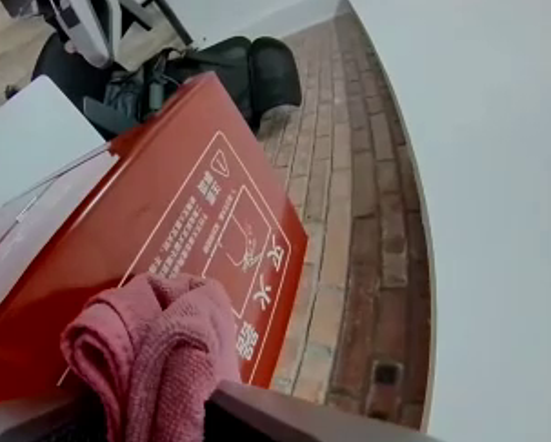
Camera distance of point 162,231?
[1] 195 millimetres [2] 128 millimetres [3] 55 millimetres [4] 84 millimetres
2
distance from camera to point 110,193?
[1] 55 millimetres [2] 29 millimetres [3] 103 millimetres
3
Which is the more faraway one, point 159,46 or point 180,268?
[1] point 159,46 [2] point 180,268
1
